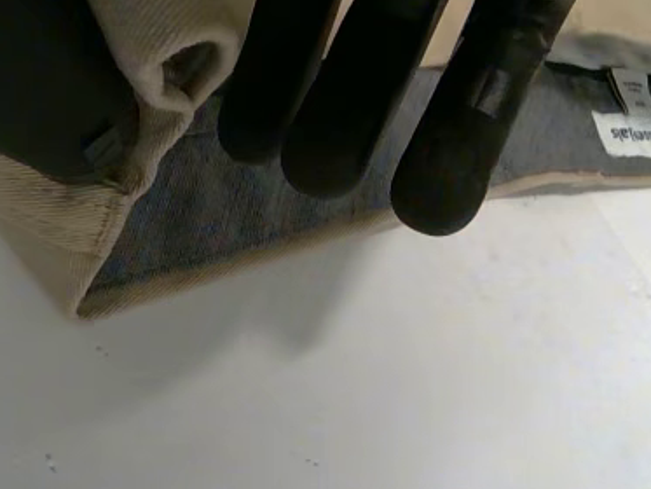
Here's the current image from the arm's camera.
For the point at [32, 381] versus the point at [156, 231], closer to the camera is the point at [32, 381].
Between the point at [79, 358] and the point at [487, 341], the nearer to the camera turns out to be the point at [79, 358].
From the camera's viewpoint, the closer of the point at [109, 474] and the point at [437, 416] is the point at [109, 474].
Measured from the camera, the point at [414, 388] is 7 inches away.
